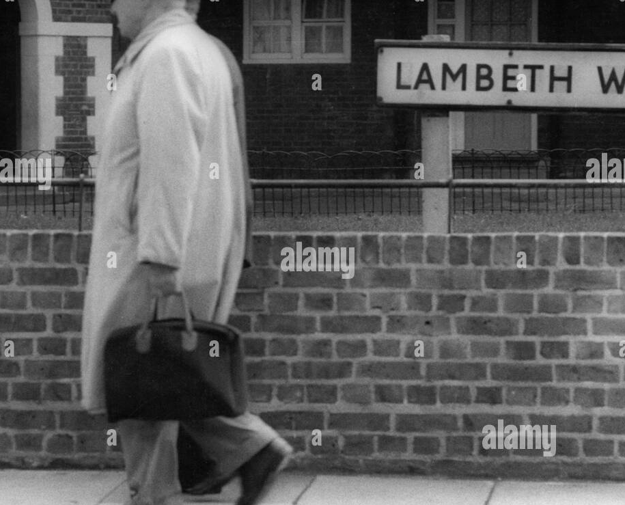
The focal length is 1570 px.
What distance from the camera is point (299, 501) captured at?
644 cm

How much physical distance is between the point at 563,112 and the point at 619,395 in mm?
1378

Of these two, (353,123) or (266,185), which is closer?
(266,185)

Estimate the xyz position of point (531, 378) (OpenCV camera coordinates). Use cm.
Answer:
(97, 55, 691)

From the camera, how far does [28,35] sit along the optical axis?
60.7ft

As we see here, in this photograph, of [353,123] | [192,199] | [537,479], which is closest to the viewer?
[192,199]

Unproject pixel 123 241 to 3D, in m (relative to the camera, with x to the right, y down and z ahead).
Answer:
(-0.67, -0.04, 5.57)

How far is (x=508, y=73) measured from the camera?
7227 millimetres

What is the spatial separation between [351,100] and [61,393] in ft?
38.5

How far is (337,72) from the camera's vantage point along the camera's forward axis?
18544 mm

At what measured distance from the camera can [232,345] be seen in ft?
18.3

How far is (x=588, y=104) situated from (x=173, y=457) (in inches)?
106

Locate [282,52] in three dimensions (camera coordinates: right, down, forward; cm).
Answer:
(-36, -238, 1876)

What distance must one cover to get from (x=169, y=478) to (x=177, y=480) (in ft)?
0.14

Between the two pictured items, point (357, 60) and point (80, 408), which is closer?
point (80, 408)

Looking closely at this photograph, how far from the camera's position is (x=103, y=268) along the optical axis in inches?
221

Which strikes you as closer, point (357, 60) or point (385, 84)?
point (385, 84)

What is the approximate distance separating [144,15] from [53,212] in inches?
248

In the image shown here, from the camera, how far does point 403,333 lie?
6.96 m

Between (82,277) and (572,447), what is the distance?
2313 millimetres

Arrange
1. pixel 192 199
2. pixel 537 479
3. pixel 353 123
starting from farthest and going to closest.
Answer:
pixel 353 123 → pixel 537 479 → pixel 192 199

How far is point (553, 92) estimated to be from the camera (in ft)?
23.7

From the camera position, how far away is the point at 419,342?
6952mm
